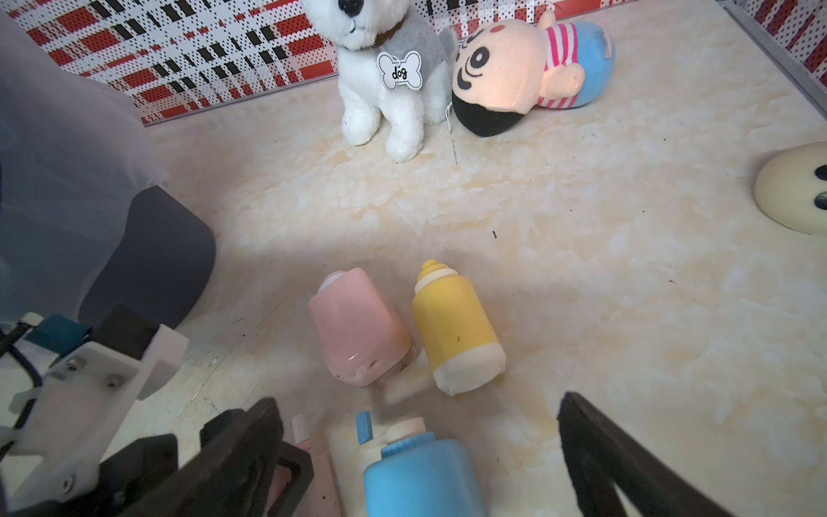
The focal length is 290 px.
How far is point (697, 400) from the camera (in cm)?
20.2
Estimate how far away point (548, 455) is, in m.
0.208
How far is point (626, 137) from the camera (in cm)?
31.8
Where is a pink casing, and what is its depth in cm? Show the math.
Pixel: (363, 334)
Opposite edges: (323, 289), (385, 372)
Size in pixels = √((385 - 323)² + (372 - 289)²) = 104 px
Real size ≈ 7.6 cm
Depth = focal length · real size / size in pixels = 290 · 7.6 / 104 = 21.2 cm
